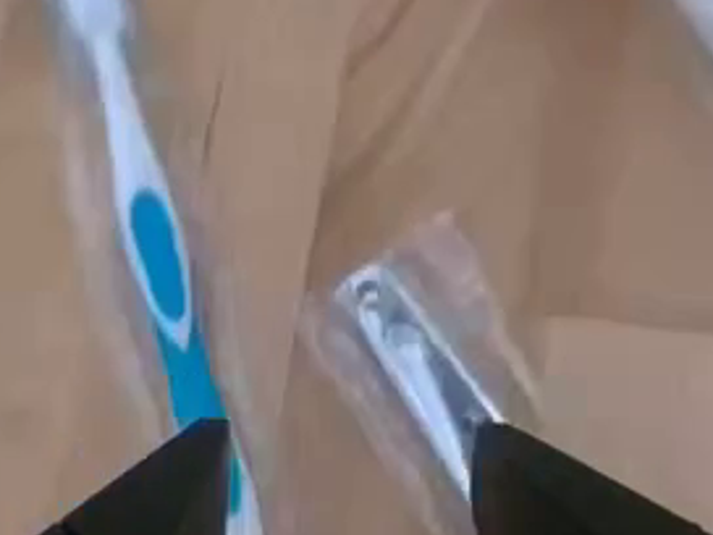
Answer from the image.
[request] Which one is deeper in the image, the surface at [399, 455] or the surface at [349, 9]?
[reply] The surface at [349, 9]
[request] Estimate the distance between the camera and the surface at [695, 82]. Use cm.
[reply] Around 19.1 cm
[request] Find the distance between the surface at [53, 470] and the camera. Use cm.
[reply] Around 18.2 cm
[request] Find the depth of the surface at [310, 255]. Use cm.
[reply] Around 19.0 cm
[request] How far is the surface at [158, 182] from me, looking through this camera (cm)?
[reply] Around 18.8 cm
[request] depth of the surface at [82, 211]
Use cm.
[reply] Around 20.0 cm
